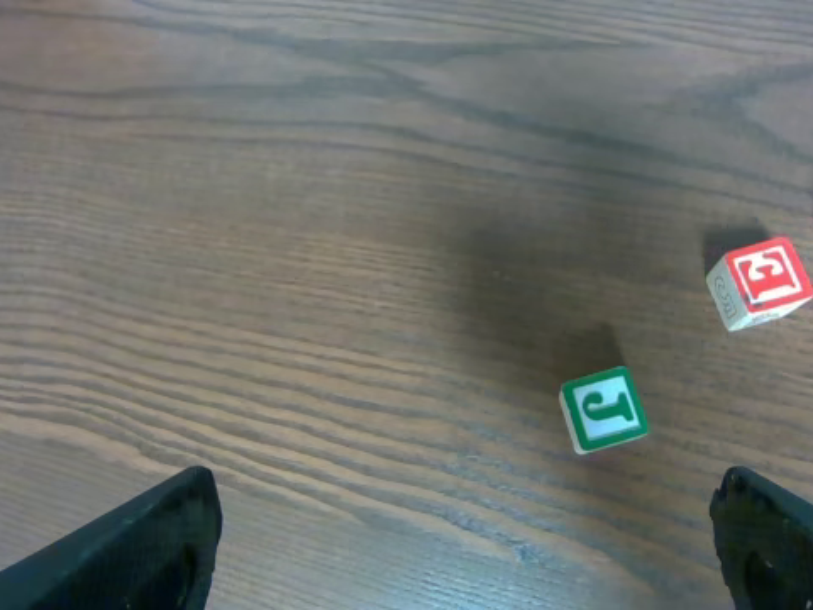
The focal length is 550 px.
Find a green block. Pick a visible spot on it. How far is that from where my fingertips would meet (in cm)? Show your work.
Where the fingertips would meet: pixel (454, 500), depth: about 9.5 cm
Green block: pixel (598, 397), depth: about 23.5 cm
Ahead = object depth - fingertip depth = 23.5 - 9.5 = 14.0 cm
Right of the fingertips: about 6.0 cm
Down from the fingertips: about 0.5 cm
Straight-line distance = sqrt(ahead^2 + right^2 + down^2) = sqrt(14.0^2 + 6.0^2 + 0.5^2) = 15.2 cm
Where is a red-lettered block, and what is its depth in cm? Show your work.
Pixel: (759, 285)
Edge pixels: (745, 247), (773, 318)
Size in the image = sqrt((773 - 745)^2 + (318 - 247)^2) = 76 px
True size: about 3.4 cm
Distance from the camera = focal length * true size / size in the image = 550 * 3.4 / 76 = 24.6 cm
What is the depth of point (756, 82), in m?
0.303
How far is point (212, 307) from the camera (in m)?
0.306
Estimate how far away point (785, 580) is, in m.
0.072
